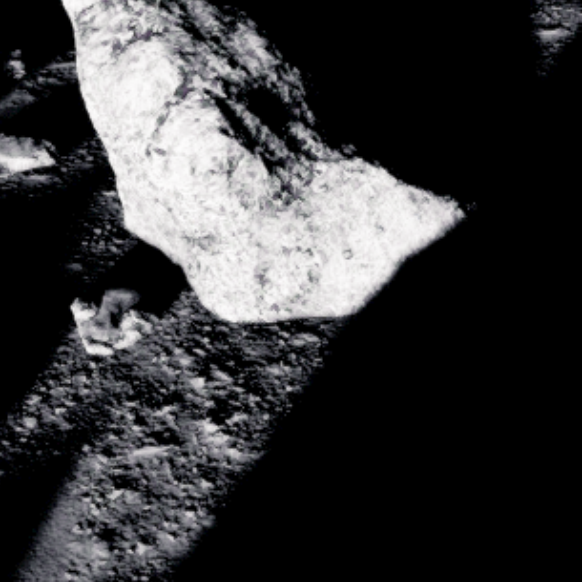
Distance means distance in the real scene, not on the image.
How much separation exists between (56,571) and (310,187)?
91.2 inches

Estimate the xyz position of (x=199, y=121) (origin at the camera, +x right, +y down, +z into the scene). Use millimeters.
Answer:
(-418, -812, 3218)

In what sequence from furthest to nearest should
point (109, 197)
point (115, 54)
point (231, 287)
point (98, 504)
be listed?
1. point (109, 197)
2. point (231, 287)
3. point (115, 54)
4. point (98, 504)

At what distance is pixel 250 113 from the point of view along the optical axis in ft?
11.0

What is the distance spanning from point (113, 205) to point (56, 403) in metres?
1.62

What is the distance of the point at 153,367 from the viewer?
3.62m

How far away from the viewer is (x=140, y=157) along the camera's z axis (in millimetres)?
3404

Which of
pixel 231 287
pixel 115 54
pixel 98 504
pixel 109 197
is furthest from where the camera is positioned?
pixel 109 197

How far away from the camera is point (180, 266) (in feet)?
13.5

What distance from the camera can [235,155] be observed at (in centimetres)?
330

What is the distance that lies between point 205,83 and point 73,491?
2.14 m

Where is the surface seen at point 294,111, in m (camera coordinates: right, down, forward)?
(0.05, -0.98, 3.58)

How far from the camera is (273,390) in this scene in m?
3.39

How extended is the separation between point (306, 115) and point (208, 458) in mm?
1968

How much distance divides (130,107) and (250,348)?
137 centimetres

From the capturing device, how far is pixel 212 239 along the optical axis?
3591mm

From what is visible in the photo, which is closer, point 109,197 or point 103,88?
point 103,88

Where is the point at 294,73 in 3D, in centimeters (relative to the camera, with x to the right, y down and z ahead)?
(5, -119, 359)

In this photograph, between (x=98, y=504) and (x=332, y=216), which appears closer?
(x=98, y=504)

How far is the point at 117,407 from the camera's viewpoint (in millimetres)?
3481

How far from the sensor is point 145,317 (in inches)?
149

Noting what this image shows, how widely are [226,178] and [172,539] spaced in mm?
1812

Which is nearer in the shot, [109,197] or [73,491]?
[73,491]
